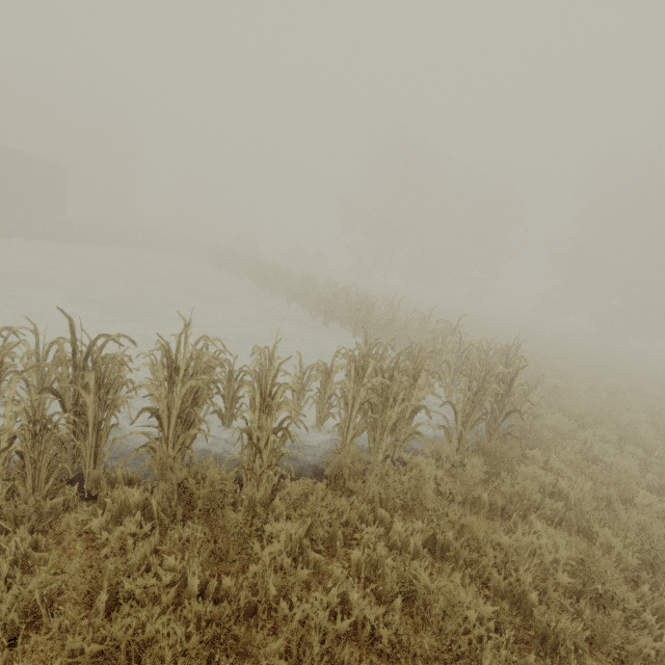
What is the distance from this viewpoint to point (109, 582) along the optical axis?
274cm

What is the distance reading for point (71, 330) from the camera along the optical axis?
152 inches

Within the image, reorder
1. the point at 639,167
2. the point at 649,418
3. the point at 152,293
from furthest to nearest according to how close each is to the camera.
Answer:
1. the point at 639,167
2. the point at 152,293
3. the point at 649,418

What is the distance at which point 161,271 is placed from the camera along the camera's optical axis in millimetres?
22250

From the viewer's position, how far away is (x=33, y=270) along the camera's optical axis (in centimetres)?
1583

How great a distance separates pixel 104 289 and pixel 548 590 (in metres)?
17.8

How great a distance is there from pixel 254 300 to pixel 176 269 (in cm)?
953

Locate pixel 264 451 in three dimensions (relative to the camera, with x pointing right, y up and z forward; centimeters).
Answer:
(-85, -148, 413)

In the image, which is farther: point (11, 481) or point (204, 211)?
point (204, 211)

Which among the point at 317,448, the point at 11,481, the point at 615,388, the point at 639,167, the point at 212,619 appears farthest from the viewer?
the point at 639,167

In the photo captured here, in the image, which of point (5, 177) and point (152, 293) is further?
point (5, 177)

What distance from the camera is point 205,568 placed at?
3.18 m

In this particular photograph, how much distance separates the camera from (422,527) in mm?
4047

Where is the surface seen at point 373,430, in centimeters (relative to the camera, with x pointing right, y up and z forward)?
(67, -160, 541)

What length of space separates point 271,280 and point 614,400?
1728 centimetres

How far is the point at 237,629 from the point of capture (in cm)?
222

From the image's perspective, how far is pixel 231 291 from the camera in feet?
65.7

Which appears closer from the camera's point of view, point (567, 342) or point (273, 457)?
point (273, 457)
